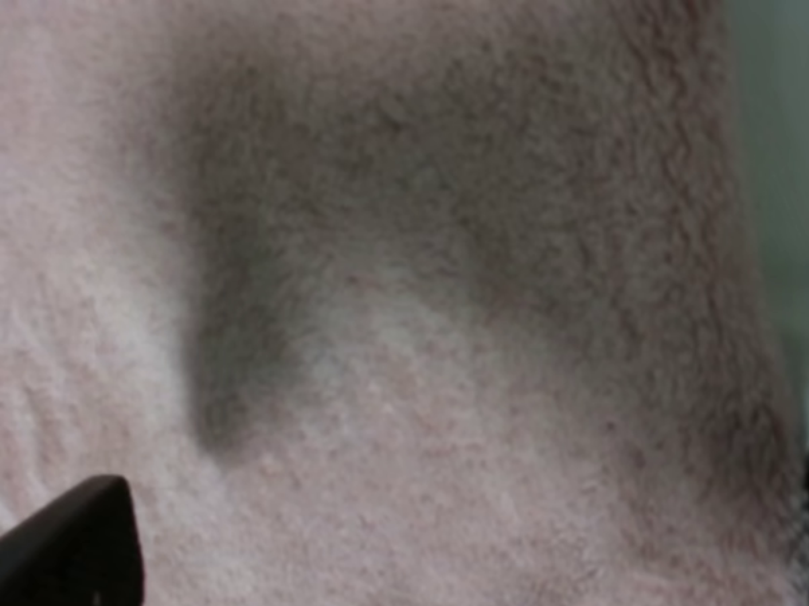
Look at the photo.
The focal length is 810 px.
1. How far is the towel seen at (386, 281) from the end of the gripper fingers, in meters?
0.040 m
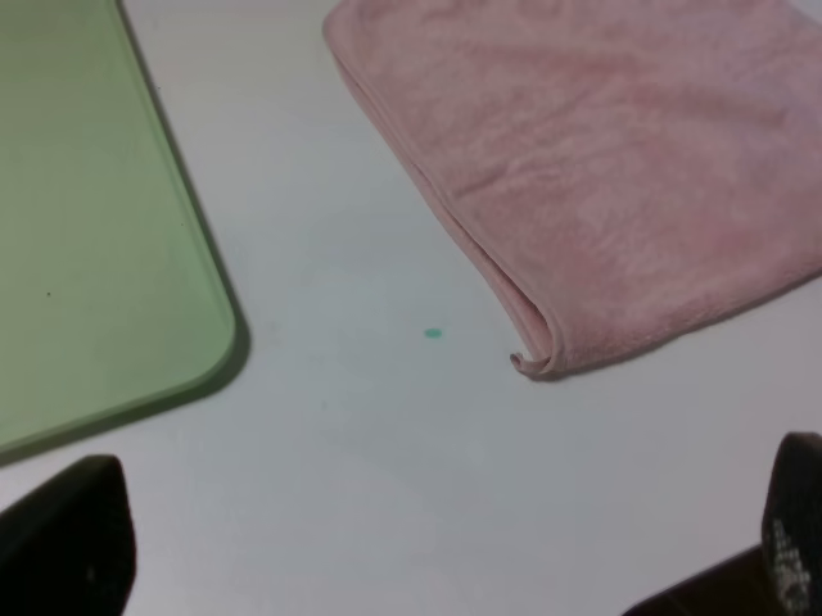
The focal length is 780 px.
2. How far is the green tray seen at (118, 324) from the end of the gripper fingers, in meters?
0.318 m
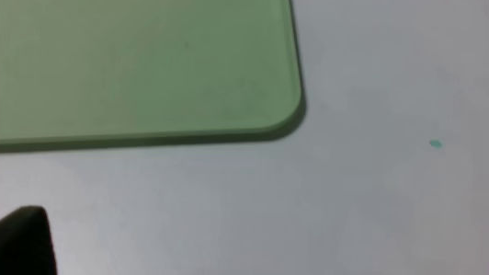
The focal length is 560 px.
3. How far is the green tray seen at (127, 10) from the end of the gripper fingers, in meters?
0.364 m
